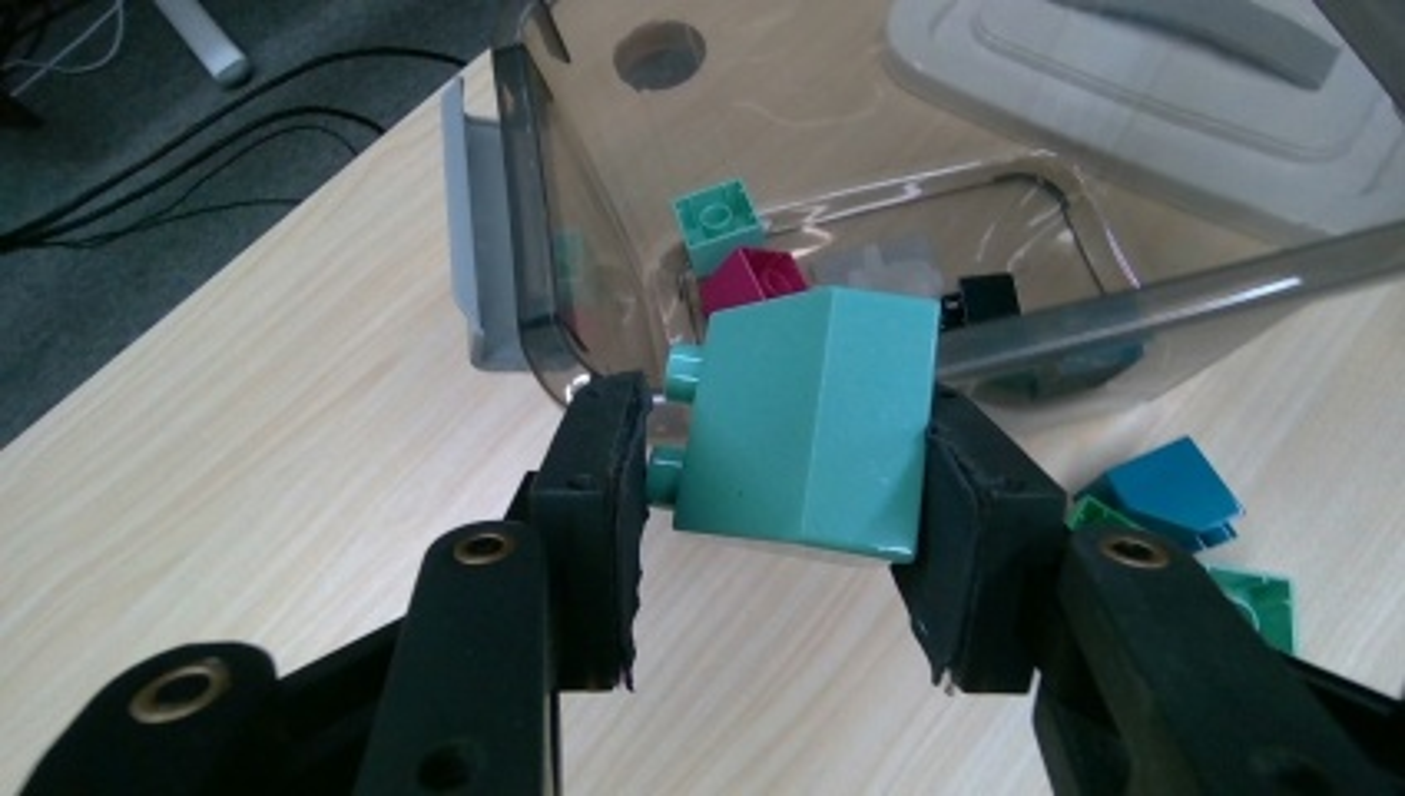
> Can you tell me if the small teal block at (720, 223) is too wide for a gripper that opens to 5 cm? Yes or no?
No
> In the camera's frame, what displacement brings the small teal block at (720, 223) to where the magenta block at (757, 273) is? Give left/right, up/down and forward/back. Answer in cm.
1.4 cm to the right; 2.3 cm down; 1.1 cm back
